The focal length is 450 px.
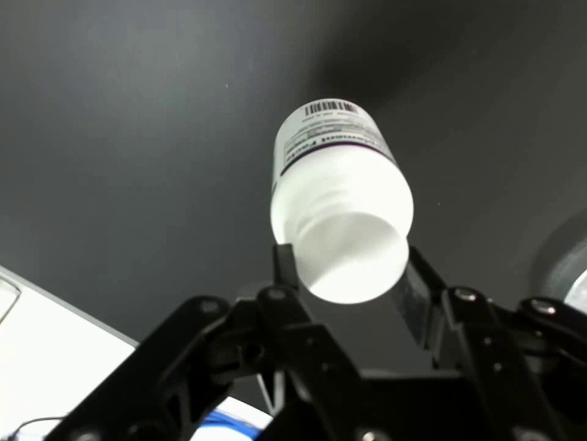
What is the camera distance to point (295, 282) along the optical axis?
0.139 metres

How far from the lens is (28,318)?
1.359ft

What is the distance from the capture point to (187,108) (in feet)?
1.013

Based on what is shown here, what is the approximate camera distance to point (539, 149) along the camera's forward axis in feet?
1.087

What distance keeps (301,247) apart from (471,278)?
11.00 inches

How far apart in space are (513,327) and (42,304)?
0.412 m

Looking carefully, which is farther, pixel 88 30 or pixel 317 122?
pixel 88 30

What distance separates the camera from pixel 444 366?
11.8cm

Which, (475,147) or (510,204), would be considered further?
(510,204)

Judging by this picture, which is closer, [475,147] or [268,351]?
[268,351]

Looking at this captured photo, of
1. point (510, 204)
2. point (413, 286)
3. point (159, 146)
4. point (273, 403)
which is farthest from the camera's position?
point (510, 204)

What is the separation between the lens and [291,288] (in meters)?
0.131

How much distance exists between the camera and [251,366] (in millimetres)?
121

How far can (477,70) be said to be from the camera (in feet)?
0.987

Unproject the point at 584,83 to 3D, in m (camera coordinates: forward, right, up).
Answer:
(0.308, 0.190, 0.090)

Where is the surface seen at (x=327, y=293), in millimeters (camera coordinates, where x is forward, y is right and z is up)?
(165, 12, -26)

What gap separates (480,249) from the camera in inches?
14.89

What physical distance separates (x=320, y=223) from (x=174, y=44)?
193 millimetres

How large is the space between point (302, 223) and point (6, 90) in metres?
0.259

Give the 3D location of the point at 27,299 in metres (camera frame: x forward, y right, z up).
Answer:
(0.404, -0.248, -0.073)

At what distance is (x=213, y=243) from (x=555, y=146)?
26.5 cm

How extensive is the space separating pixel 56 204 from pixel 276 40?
215 mm

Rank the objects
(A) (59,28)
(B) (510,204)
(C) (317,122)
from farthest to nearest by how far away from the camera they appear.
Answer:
(B) (510,204) → (A) (59,28) → (C) (317,122)
